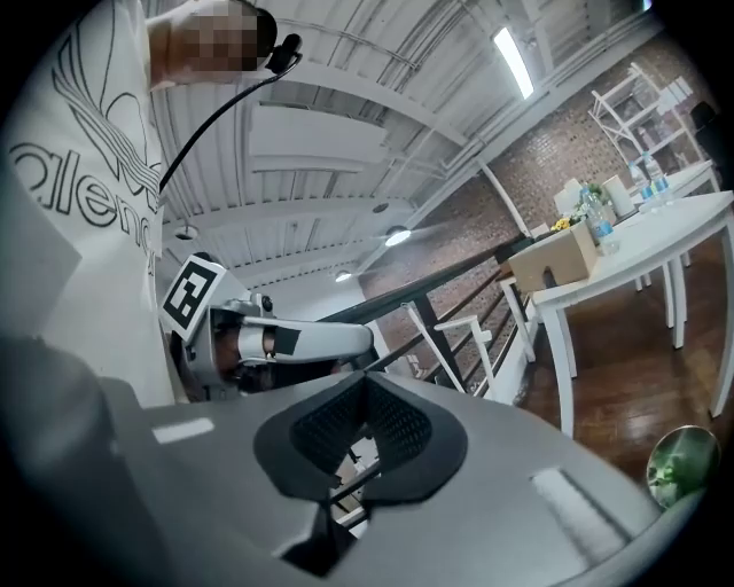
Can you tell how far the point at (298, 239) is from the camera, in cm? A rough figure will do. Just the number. 342
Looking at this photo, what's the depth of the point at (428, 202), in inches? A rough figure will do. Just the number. 126
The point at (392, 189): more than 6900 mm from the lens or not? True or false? false
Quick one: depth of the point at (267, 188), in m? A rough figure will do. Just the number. 1.95
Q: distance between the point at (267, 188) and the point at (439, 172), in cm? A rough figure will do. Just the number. 281
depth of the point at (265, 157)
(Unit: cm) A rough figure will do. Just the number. 130
